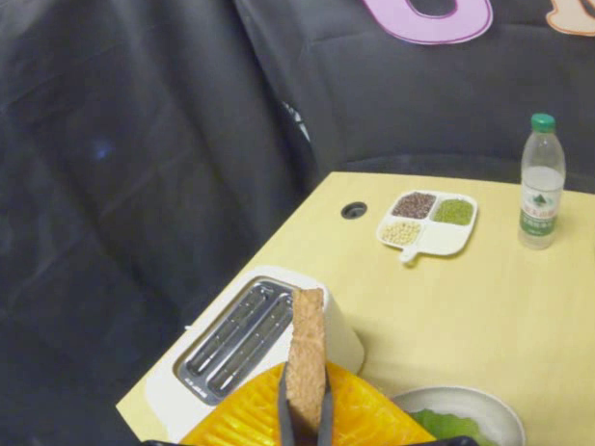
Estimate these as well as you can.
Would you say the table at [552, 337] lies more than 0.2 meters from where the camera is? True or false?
True.
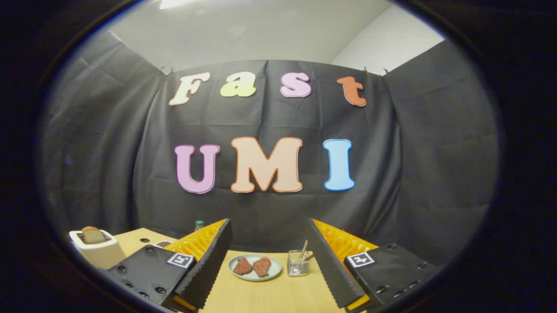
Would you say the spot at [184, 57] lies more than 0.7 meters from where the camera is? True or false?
True.
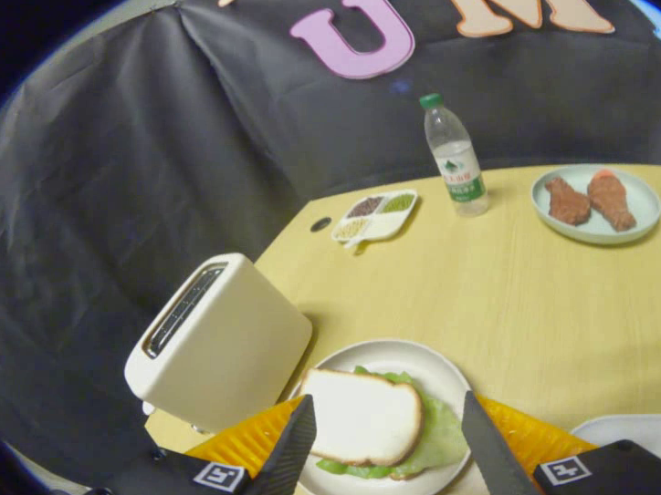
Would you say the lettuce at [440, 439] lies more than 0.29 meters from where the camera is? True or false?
False.
